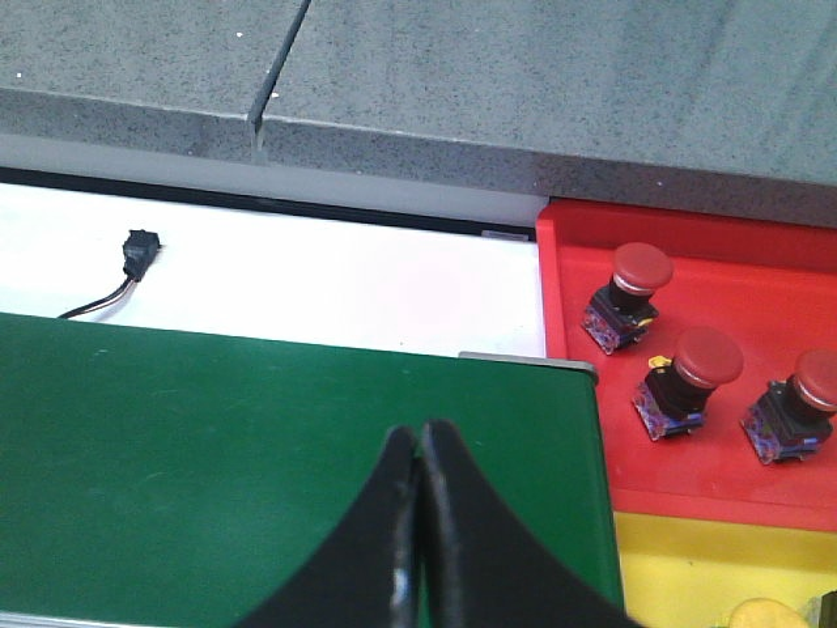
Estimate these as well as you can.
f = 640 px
Distance, the small black connector seen at (140,247) to the red button seen at (708,356)?
A) 39.1 cm B) 63.1 cm
A) 39.1 cm
Which would the camera see as farther away: the red tray seen at (753,280) or the yellow tray seen at (689,569)?
A) the red tray B) the yellow tray
A) the red tray
what depth is the small black connector seen at (140,247) at
A) 47.4 cm B) 102.7 cm
A) 47.4 cm
Please report the distance between the lens and the red button seen at (708,356).
A) 36.1 cm B) 57.4 cm
A) 36.1 cm
